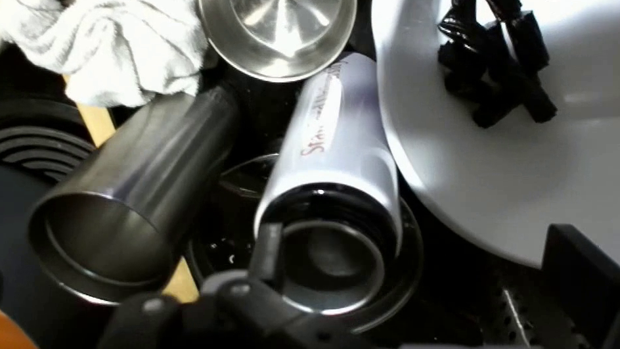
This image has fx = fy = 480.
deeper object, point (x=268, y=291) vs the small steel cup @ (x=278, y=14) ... the small steel cup @ (x=278, y=14)
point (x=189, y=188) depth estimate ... 30.1 cm
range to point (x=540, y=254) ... 29.1 cm
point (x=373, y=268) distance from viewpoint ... 21.2 cm
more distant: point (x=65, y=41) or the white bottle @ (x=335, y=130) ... point (x=65, y=41)
